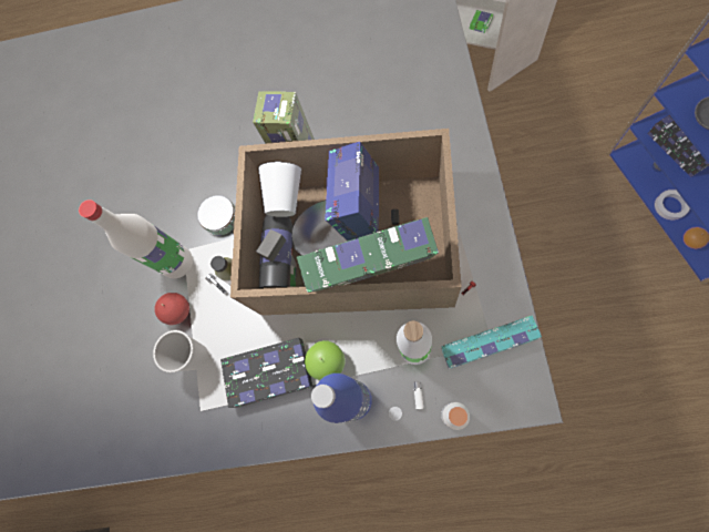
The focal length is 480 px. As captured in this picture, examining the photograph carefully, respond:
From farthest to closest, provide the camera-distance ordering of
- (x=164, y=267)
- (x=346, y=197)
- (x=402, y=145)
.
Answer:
(x=164, y=267) → (x=402, y=145) → (x=346, y=197)

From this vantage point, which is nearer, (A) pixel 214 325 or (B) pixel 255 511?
(A) pixel 214 325

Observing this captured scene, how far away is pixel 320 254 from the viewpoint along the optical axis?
75.7 cm

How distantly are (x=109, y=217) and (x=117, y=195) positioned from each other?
36.7 cm

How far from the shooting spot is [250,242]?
3.073ft

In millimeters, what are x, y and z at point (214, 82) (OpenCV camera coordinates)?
(-348, -455, 1200)

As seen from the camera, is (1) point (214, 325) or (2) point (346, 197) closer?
(2) point (346, 197)

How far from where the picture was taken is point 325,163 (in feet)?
3.216

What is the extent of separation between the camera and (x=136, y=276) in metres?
1.077

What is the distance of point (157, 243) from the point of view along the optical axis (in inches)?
36.47

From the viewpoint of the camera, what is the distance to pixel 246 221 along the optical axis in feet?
3.011

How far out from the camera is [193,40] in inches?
49.10

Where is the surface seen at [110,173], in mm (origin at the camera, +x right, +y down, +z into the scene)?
(-589, -223, 1165)

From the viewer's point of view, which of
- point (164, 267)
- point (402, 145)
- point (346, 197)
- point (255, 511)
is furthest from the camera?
point (255, 511)

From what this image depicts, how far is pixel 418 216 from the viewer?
102.3cm

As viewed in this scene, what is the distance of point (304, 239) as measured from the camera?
100.5 centimetres

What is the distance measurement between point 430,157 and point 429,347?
1.267 ft

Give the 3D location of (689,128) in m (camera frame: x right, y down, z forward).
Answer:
(1.021, -0.420, 1.472)

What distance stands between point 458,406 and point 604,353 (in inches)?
44.35

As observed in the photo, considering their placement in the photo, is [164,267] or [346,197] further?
[164,267]

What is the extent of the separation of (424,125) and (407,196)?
17.9 cm

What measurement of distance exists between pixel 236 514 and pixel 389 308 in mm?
1184

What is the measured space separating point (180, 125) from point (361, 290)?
0.682 m
